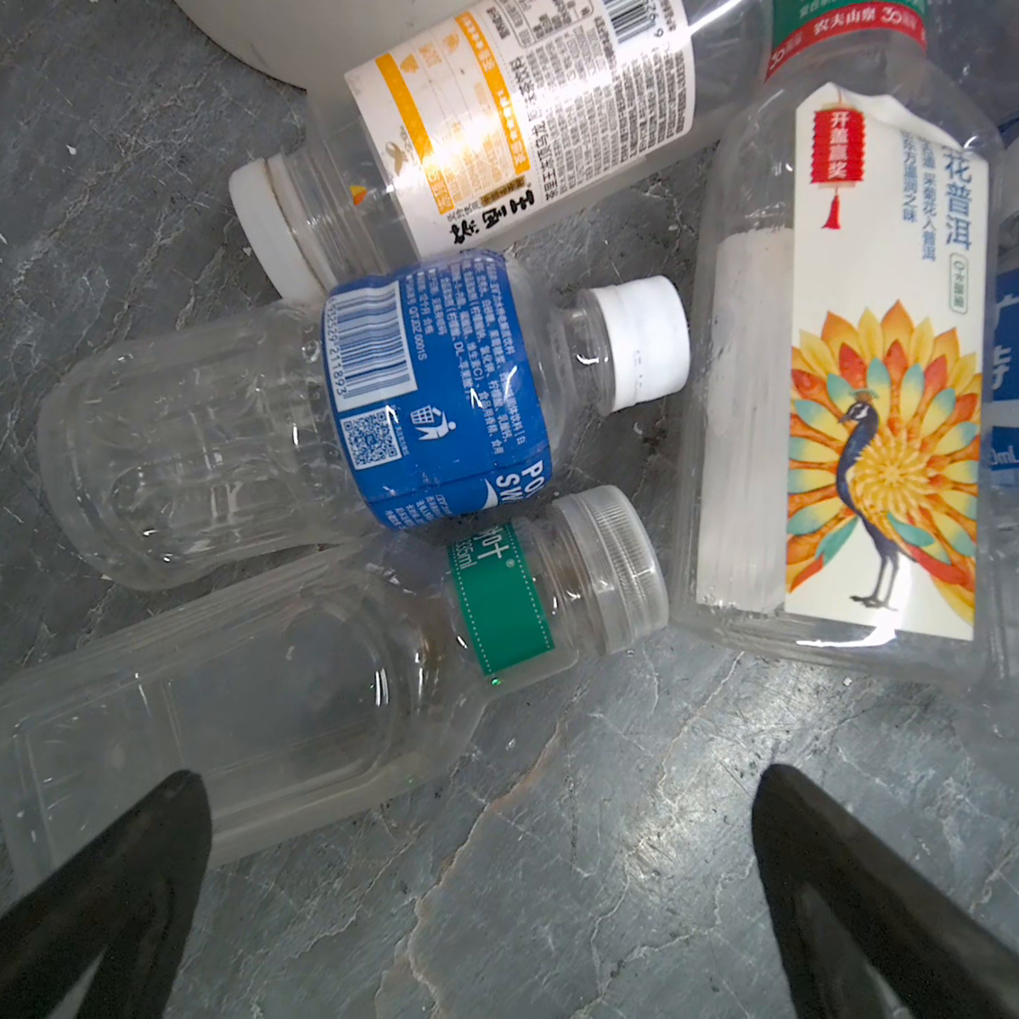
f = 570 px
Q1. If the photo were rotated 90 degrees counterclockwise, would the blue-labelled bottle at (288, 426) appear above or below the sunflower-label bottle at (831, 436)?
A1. below

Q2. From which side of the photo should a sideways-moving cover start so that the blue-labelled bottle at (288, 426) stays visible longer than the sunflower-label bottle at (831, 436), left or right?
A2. right

